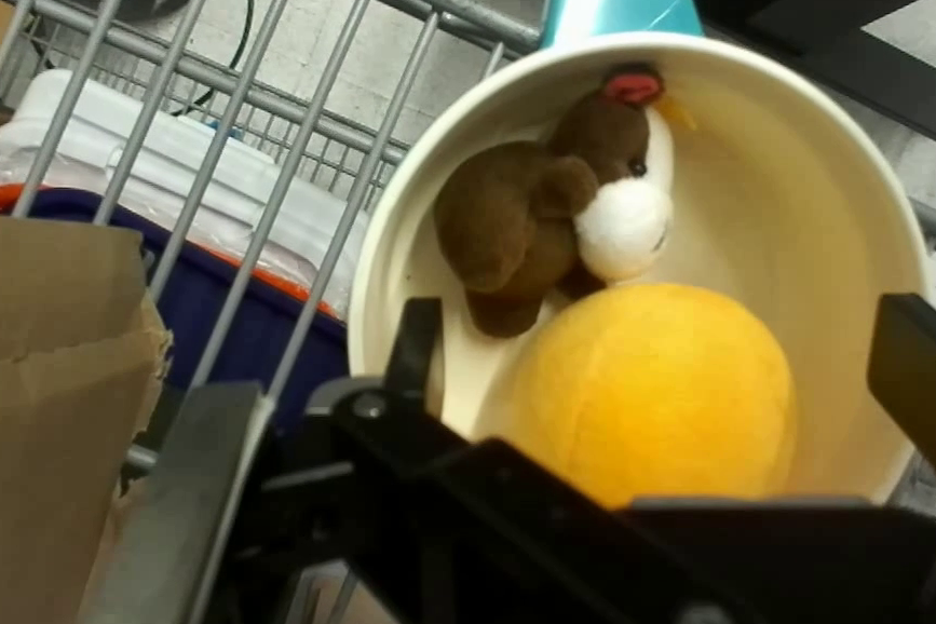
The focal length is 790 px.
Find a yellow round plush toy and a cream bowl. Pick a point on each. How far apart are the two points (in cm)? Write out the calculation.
Yellow round plush toy: at (666, 394), depth ~ 16.3 cm
Cream bowl: at (801, 179), depth ~ 18.3 cm
Difference in the image plane ~ 5.7 cm
Depth difference = 18.3 - 16.3 = 2.0 cm
Distance = sqrt(difference in the image plane**2 + depth difference**2) = sqrt(5.7**2 + 2.0**2) = 6.0 cm
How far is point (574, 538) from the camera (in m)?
0.08
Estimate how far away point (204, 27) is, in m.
0.92
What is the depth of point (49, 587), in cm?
18.7
